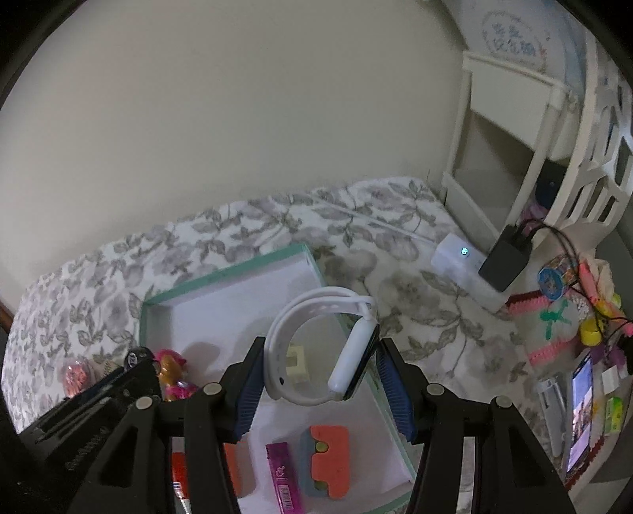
1. Pick the farther one: the spot at pixel (486, 369) or the spot at pixel (119, 217).
the spot at pixel (119, 217)
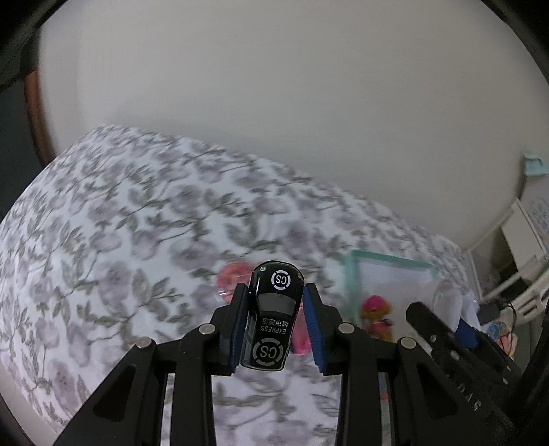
2. Pick the farther one: the spot at pixel (269, 328) or the spot at pixel (139, 108).
the spot at pixel (139, 108)
